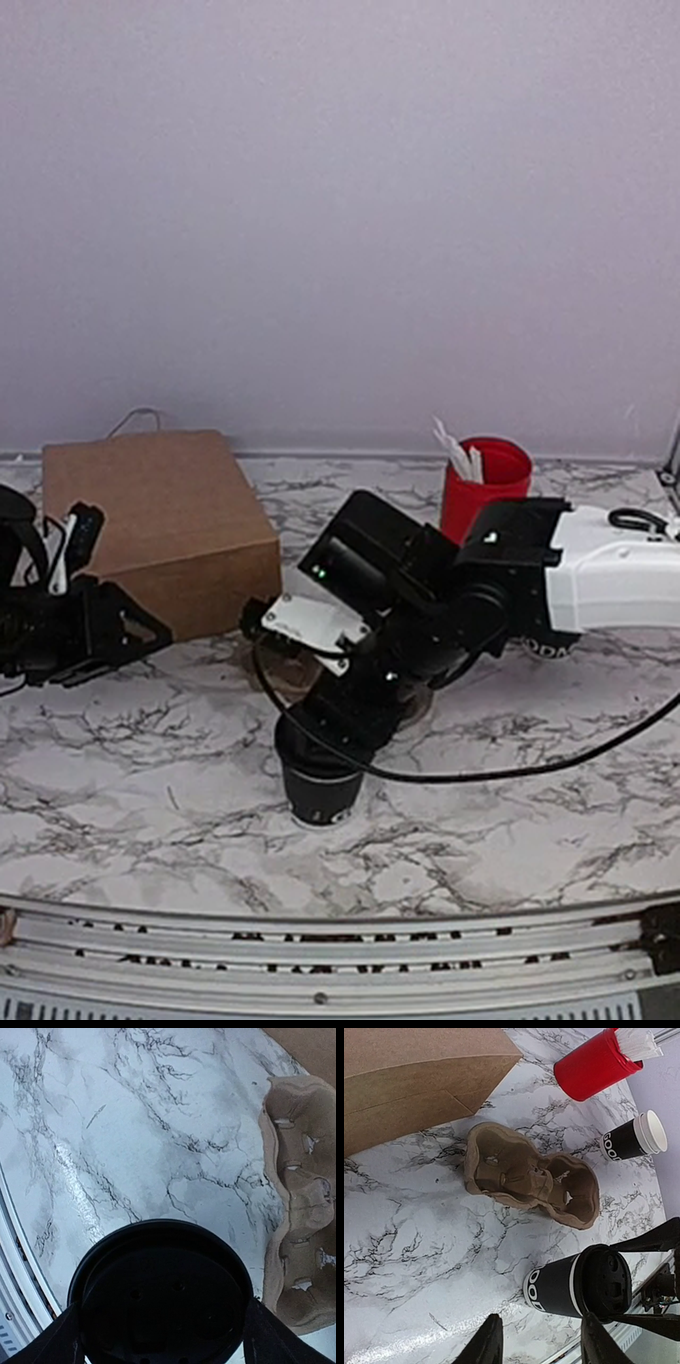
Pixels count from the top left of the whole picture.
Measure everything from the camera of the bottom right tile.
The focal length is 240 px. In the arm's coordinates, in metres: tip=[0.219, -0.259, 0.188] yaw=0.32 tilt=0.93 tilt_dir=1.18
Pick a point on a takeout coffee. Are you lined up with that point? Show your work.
Takeout coffee: pixel (556, 1288)
Where the gripper would land if it went straight down: (431, 1280)
Offset right in the image ≈ 0.115 m
Offset up in the image ≈ -0.006 m
Image right, in the arm's axes = (cos(yaw), sin(yaw)) = (cos(0.32), sin(0.32)) = (0.949, 0.315)
Image up, in the arm's axes = (-sin(yaw), cos(yaw)) = (-0.315, 0.949)
Move = offset right × image right + offset up × image up = 0.115 × (0.949, 0.315) + (-0.006) × (-0.315, 0.949) = (0.111, 0.031) m
New position = tip + move = (0.219, -0.259) + (0.111, 0.031) = (0.330, -0.228) m
Distance to move = √(0.111² + 0.031²) = 0.115 m
Lined up (within 0.02 m)? 0.115 ≥ 0.02, so no
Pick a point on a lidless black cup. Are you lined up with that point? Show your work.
Lidless black cup: pixel (633, 1140)
Where the gripper would land if it went straight down: (431, 1280)
Offset right in the image ≈ 0.320 m
Offset up in the image ≈ 0.233 m
Image right, in the arm's axes = (cos(yaw), sin(yaw)) = (cos(0.32), sin(0.32)) = (0.949, 0.315)
Image up, in the arm's axes = (-sin(yaw), cos(yaw)) = (-0.315, 0.949)
Move = offset right × image right + offset up × image up = 0.320 × (0.949, 0.315) + 0.233 × (-0.315, 0.949) = (0.230, 0.322) m
New position = tip + move = (0.219, -0.259) + (0.230, 0.322) = (0.449, 0.063) m
Distance to move = √(0.230² + 0.322²) = 0.396 m
Lined up (within 0.02 m)? 0.396 ≥ 0.02, so no
